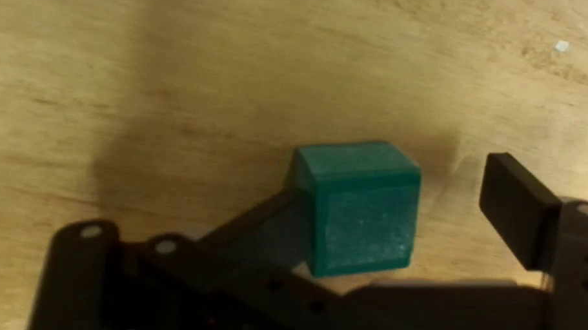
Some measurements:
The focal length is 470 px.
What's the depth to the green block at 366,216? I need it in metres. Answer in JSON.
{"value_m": 0.138}

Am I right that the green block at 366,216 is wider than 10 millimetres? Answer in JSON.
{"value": true}

